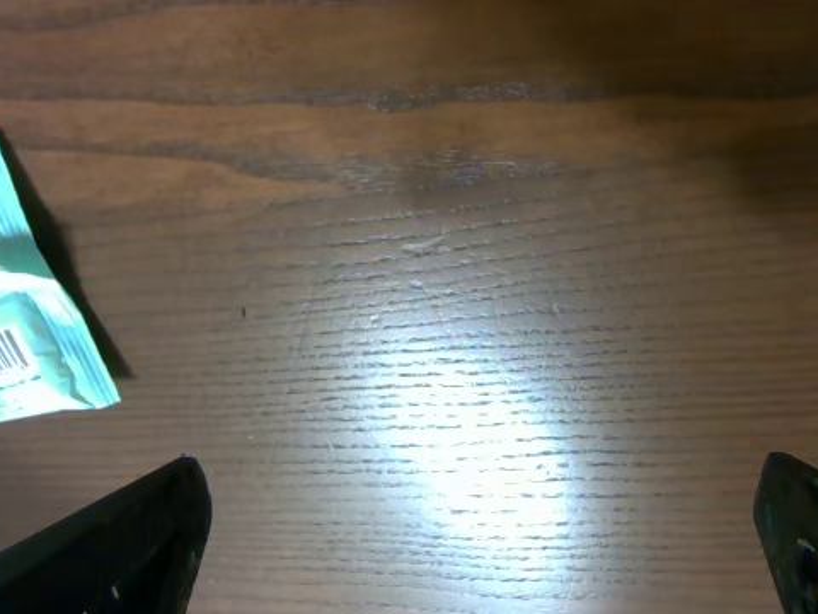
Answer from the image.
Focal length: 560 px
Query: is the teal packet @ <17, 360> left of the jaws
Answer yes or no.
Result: yes
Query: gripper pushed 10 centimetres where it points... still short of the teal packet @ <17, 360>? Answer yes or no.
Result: no
